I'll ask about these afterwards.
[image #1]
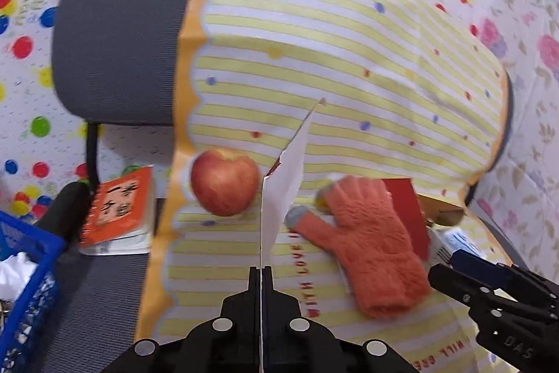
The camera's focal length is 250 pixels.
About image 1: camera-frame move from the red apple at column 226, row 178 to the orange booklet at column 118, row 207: 111 millimeters to the left, 28 millimeters down and 13 millimeters back
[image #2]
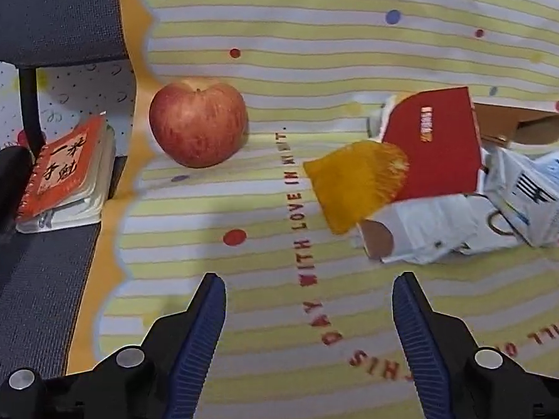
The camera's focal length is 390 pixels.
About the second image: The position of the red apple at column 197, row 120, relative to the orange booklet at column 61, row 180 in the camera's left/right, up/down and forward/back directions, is 106 millimeters to the right, 43 millimeters up and 21 millimeters forward.
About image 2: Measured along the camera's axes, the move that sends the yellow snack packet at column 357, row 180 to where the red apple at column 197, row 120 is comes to 114 millimeters to the left, 43 millimeters up and 5 millimeters forward.
